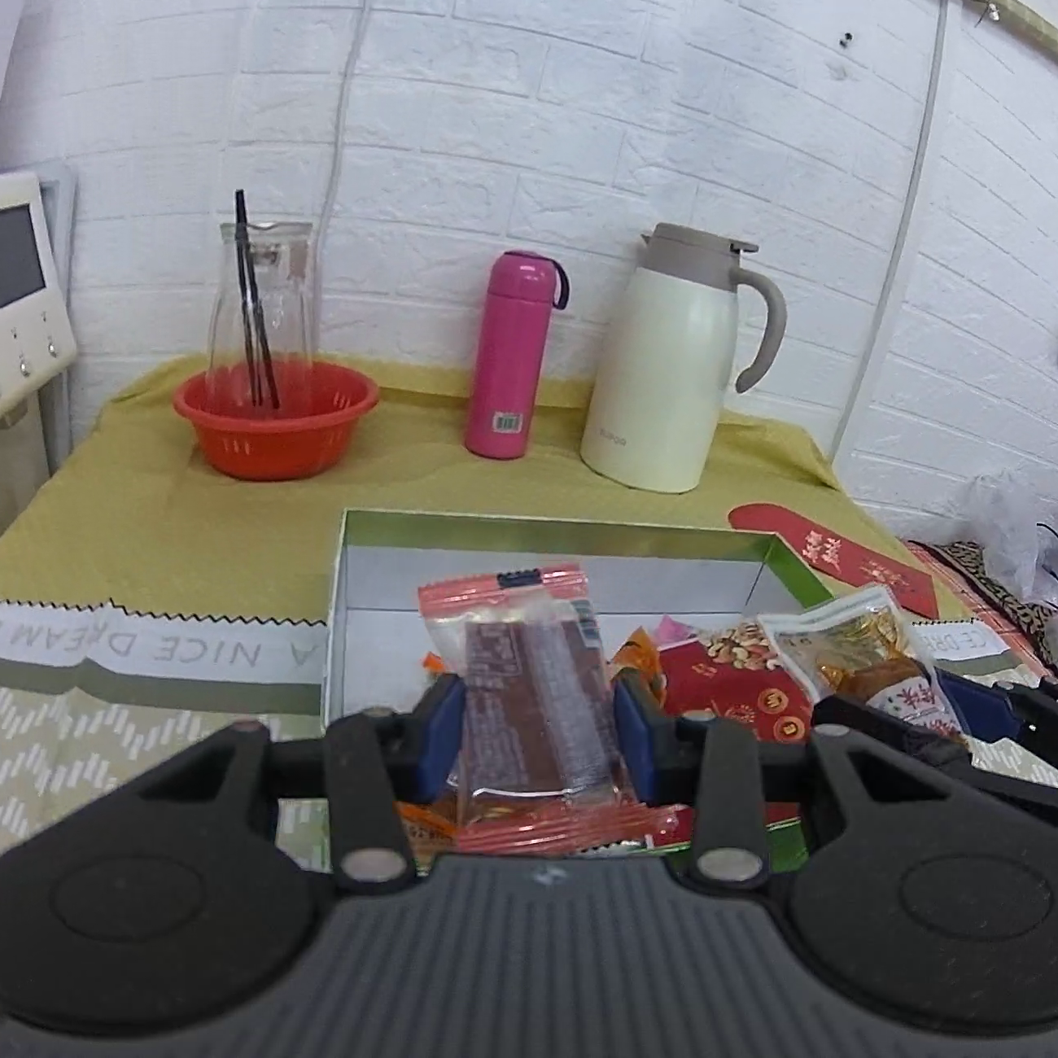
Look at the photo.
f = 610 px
Would a coin placed midway between the orange colander and the pink flask be on the right of the pink flask in the photo?
a: no
b: yes
=> a
If a robot told to pick up whichever of the cream thermal jug or the orange colander is on the left grabbed the wrong one, which did it grab?
a: the orange colander
b: the cream thermal jug
=> b
To give the red nut packet seen at 732,684 more sideways clearance from the pink flask, which way should the red nut packet seen at 732,684 be slid in the image, right or left?
a: left
b: right
=> b
Does reaching the pink flask with the camera take a longer move than reaching the red nut packet seen at 732,684?
a: no
b: yes
=> b
If the red nut packet seen at 732,684 were pushed sideways toward the image's nearest edge, would it go right or left?
a: right
b: left
=> a
